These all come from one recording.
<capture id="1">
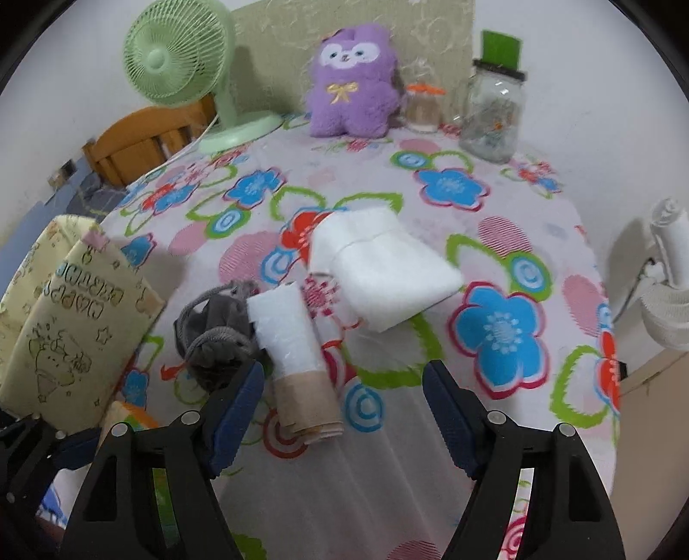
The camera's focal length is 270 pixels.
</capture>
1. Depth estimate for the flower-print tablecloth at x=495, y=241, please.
~0.200 m
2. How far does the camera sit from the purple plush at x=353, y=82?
~0.281 m
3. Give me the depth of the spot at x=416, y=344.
~0.155 m
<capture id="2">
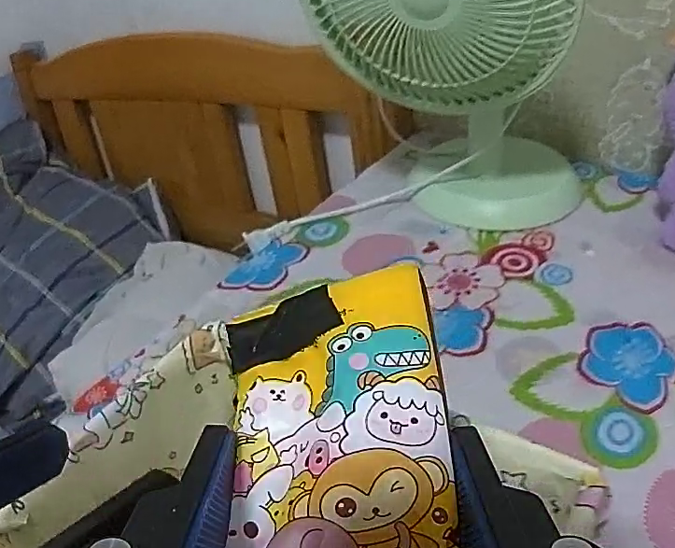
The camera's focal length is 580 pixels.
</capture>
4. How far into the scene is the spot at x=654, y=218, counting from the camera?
~0.480 m
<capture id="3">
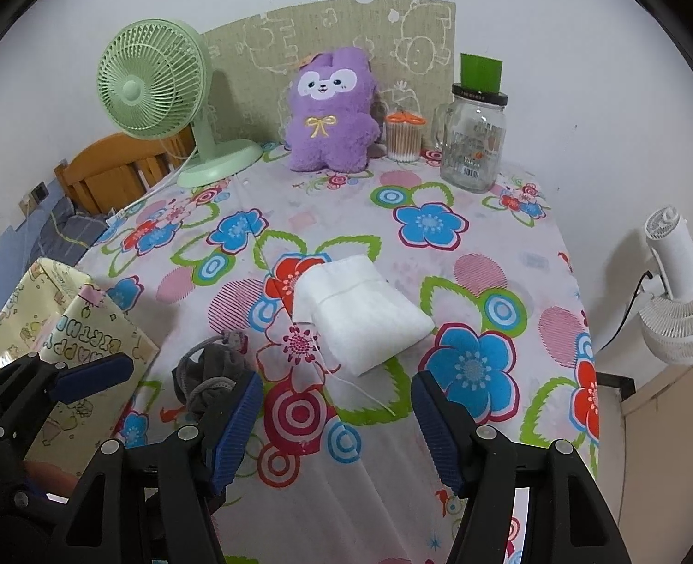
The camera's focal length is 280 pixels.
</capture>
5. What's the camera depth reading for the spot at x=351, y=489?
~0.136 m
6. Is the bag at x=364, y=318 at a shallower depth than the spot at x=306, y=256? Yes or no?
yes
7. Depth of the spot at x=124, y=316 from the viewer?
~0.169 m
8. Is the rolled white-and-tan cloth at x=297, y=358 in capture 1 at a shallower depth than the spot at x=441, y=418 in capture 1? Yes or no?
no
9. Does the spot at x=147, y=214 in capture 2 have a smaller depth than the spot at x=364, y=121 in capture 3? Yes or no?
no
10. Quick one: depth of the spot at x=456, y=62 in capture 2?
~0.387 m
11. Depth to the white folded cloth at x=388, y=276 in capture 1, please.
~0.153 m
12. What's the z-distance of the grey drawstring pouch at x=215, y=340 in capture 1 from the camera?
~0.126 m
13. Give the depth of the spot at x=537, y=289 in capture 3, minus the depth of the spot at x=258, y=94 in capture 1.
-0.206 m
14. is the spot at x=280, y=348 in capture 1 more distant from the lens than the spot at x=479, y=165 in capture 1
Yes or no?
no
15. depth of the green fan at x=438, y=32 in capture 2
~0.372 m
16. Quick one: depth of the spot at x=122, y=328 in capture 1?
~0.147 m
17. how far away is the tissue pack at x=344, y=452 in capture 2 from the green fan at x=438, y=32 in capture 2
~0.342 m
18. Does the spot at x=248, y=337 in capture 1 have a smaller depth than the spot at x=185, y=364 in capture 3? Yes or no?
yes
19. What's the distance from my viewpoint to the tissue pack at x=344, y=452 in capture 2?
~0.105 m
